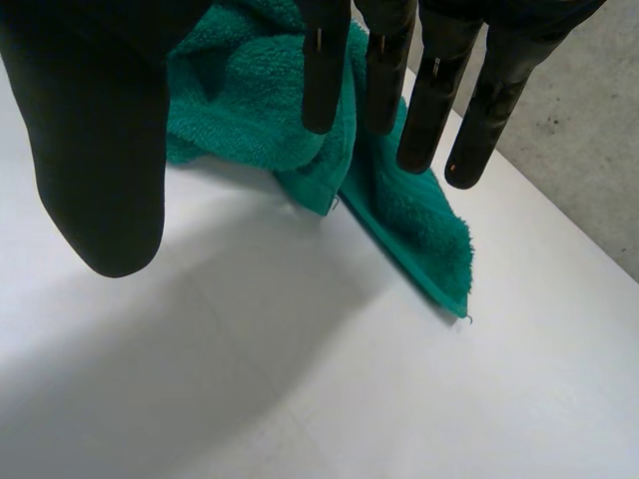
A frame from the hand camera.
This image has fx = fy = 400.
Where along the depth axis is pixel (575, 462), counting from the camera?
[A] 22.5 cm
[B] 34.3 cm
[A]

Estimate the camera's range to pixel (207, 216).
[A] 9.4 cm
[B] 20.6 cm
[B]

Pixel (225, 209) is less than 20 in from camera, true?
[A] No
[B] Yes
[B]

